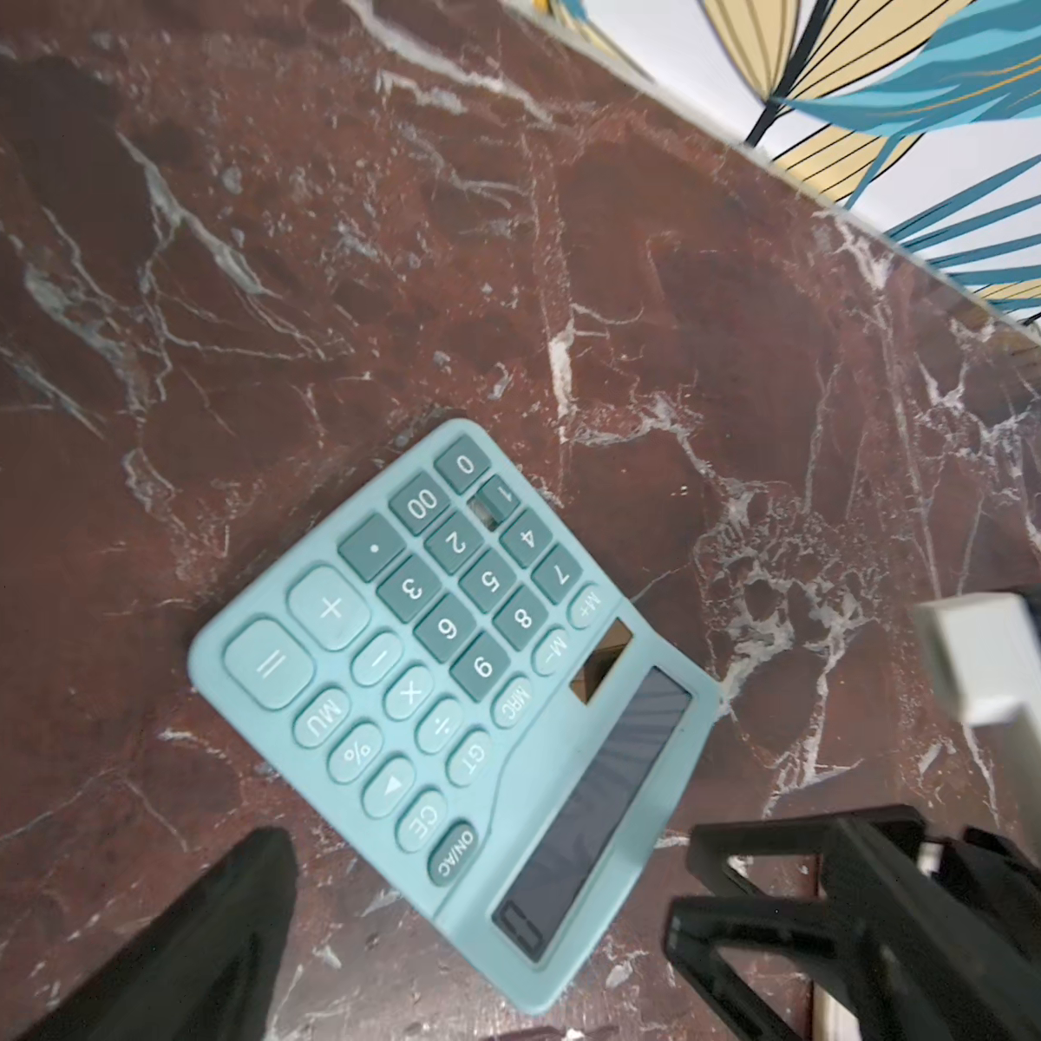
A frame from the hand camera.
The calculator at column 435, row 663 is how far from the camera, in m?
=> around 0.195 metres
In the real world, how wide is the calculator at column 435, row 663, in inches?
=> around 6.2 inches
